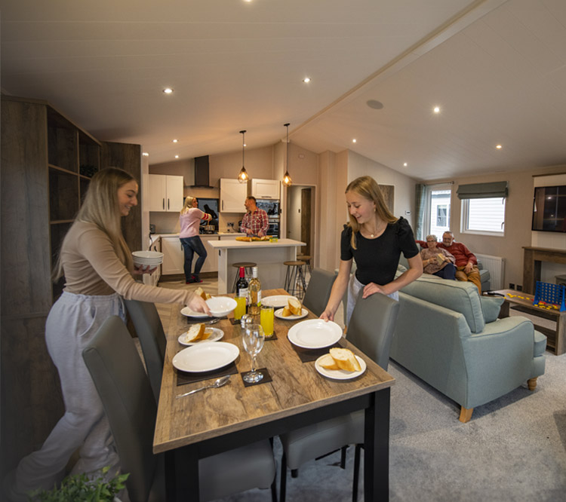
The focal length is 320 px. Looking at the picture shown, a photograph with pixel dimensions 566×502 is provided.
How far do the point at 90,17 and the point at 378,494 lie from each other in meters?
2.52

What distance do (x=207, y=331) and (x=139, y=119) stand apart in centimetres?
257

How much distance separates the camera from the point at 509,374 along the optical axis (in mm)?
2289

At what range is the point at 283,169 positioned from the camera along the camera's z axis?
7184 millimetres

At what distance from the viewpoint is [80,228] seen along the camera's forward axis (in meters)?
1.47

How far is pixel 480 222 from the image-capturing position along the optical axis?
6.12 m

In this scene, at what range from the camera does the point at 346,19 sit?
2266 millimetres

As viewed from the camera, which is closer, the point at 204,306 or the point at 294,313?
the point at 204,306

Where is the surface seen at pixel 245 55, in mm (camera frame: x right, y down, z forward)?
(-288, -1511, 2439)

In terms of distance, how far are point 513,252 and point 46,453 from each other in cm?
653

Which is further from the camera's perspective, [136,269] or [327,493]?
[136,269]

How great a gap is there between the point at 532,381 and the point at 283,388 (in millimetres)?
2463

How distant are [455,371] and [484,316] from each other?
552mm

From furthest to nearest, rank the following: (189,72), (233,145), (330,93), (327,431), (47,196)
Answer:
(233,145)
(330,93)
(189,72)
(47,196)
(327,431)

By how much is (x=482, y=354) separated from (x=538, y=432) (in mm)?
590

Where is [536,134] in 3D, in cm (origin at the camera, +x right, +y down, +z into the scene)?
(325, -149, 405)

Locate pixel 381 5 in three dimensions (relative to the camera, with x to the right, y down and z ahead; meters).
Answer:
(0.68, -1.70, 2.19)

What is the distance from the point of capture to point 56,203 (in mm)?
2504

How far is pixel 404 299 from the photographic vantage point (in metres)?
2.59

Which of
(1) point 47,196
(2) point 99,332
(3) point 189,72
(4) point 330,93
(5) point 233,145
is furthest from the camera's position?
(5) point 233,145

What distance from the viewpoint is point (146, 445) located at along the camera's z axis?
3.79ft

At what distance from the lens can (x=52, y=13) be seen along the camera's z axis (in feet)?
4.66

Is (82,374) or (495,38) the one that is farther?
(495,38)
